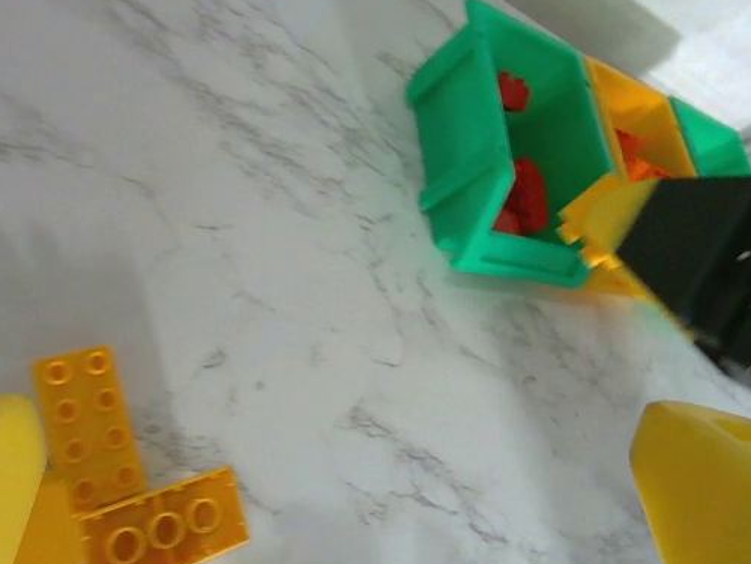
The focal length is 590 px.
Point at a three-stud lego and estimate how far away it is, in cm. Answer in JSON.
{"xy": [161, 539], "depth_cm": 23.0}
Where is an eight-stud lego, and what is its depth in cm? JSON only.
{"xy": [80, 417], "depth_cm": 23.8}
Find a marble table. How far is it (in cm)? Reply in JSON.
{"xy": [230, 113], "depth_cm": 35.3}
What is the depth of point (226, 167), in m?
0.336
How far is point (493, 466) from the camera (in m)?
0.356
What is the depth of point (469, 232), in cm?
35.9
